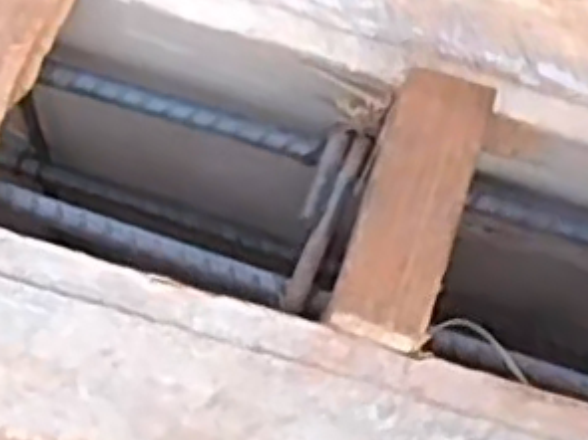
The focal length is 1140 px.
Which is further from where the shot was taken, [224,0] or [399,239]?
[224,0]

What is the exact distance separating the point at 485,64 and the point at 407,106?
4.9cm

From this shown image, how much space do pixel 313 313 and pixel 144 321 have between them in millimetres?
76

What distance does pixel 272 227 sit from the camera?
0.578 meters

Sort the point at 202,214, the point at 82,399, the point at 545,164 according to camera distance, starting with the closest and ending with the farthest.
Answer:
the point at 82,399, the point at 545,164, the point at 202,214

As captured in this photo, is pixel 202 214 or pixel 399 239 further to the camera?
pixel 202 214

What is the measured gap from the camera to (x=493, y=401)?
15.80 inches

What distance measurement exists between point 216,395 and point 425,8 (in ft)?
0.590

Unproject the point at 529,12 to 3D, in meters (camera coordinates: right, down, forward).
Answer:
(0.096, -0.085, 0.473)

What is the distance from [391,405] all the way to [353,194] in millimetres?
90

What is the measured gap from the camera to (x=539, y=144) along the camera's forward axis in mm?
454

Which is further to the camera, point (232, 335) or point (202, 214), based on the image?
point (202, 214)

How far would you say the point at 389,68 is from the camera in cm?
44.6

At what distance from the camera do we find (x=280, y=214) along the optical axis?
0.586 m

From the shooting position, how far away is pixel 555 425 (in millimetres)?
401

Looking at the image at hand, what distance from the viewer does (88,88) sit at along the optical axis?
1.505 ft

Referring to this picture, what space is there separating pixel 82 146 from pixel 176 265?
158 mm

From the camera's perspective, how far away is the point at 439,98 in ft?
1.375

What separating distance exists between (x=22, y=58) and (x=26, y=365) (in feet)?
0.366

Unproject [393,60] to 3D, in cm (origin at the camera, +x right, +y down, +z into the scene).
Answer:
(3.9, -6.3, 44.7)

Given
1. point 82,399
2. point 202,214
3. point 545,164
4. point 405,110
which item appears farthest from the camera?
point 202,214

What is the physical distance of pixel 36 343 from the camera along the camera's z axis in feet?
1.257

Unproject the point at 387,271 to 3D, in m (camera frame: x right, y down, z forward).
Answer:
(0.032, 0.017, 0.399)
